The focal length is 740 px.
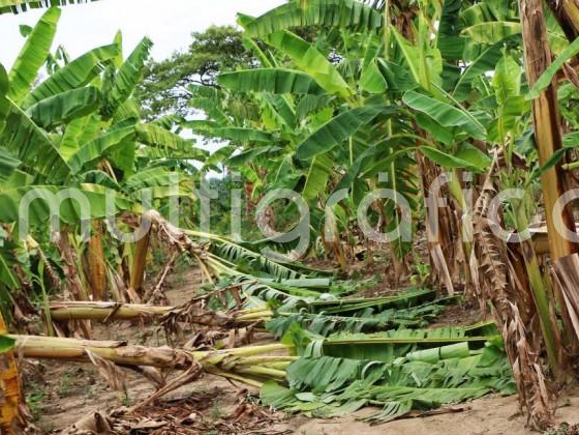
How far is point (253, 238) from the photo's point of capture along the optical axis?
57.2 feet

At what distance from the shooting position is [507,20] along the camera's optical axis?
325 inches

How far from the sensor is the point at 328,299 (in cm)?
833

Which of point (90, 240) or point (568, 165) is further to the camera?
point (90, 240)

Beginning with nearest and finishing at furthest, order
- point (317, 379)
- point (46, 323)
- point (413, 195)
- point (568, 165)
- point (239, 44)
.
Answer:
1. point (568, 165)
2. point (317, 379)
3. point (46, 323)
4. point (413, 195)
5. point (239, 44)

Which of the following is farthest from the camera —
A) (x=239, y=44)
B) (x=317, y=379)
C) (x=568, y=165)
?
(x=239, y=44)

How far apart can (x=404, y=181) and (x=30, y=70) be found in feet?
16.4

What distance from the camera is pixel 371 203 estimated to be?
37.1 ft

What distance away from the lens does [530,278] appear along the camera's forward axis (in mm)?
4459

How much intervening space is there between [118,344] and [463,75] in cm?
365

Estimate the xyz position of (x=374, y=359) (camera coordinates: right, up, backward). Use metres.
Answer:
(0.66, -1.11, -5.70)

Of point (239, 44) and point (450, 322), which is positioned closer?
point (450, 322)

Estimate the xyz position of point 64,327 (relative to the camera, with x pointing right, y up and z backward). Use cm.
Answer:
(-222, -109, -735)

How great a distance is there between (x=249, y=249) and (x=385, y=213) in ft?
6.72

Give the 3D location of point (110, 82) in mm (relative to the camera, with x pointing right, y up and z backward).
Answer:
(-2127, 1601, -8798)

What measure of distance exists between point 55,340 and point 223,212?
1528 centimetres

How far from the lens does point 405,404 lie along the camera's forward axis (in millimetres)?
4705

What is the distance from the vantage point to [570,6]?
464 centimetres

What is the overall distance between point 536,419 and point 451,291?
4113mm

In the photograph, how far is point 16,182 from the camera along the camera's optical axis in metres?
5.77

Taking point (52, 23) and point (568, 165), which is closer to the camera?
point (568, 165)

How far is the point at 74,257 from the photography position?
9735mm

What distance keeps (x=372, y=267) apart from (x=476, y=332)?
6438 millimetres
